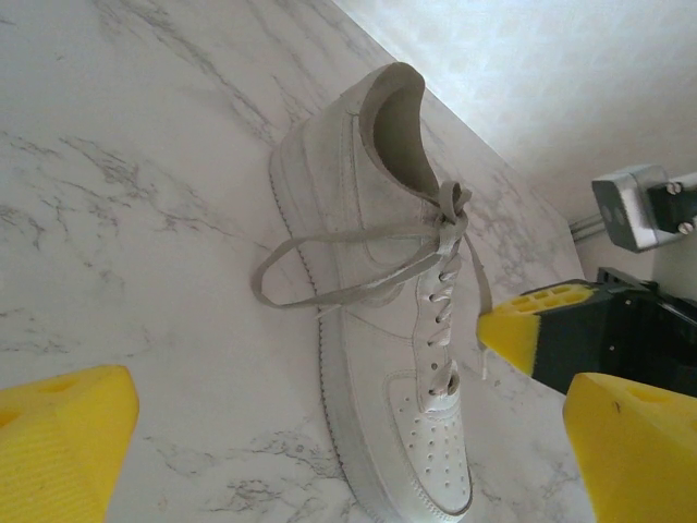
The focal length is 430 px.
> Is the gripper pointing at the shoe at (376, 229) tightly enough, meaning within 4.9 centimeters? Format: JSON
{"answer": true}
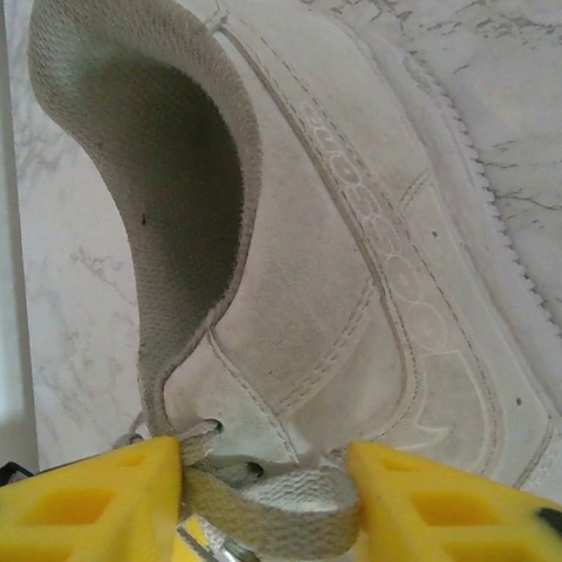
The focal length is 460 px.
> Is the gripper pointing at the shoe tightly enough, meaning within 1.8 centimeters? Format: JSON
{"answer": false}
